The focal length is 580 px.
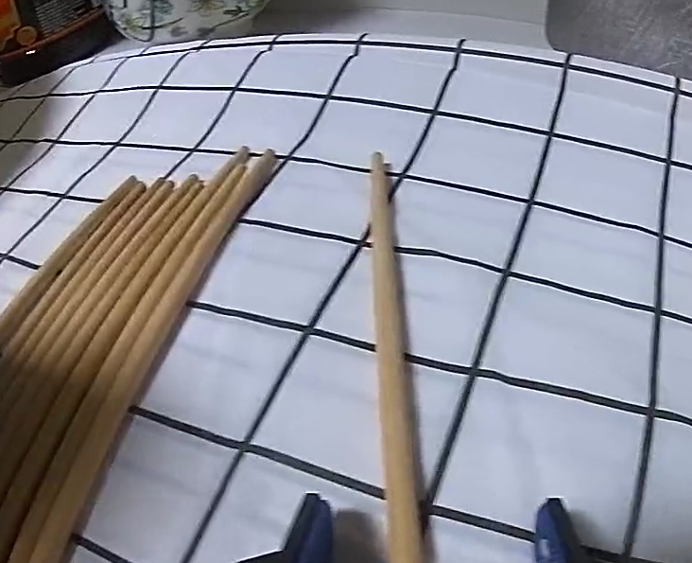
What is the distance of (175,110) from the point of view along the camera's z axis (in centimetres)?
26.2

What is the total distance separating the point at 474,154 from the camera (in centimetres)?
21.1

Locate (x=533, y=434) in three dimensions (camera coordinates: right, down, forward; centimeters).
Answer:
(4.4, 3.6, 12.9)

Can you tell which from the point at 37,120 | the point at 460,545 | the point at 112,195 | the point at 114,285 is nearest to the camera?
the point at 460,545

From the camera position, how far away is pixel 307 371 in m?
0.151

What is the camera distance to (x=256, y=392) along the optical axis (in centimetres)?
14.8

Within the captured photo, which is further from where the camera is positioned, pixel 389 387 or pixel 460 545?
pixel 389 387

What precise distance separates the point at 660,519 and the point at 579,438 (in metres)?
0.028

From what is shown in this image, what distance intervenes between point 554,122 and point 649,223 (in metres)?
0.059

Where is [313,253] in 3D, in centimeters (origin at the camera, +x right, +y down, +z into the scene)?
(-1.0, -0.9, 18.4)

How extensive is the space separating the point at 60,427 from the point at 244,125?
0.490 ft

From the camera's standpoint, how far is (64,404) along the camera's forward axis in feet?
0.492

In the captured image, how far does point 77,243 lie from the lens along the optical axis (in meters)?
0.203

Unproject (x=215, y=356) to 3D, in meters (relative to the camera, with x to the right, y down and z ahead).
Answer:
(-0.037, 0.020, 0.158)

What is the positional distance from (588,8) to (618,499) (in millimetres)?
220

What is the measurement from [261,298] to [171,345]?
0.030 m

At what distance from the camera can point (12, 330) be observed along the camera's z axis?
6.88 inches

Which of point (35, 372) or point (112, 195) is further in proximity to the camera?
point (112, 195)

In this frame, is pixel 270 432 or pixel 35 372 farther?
pixel 35 372

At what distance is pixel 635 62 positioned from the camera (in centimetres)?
23.4

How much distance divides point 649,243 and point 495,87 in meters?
0.095

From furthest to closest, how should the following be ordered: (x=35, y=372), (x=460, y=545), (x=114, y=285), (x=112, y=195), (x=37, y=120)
(x=37, y=120) > (x=112, y=195) > (x=114, y=285) > (x=35, y=372) > (x=460, y=545)

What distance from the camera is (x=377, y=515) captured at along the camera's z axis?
0.121 meters
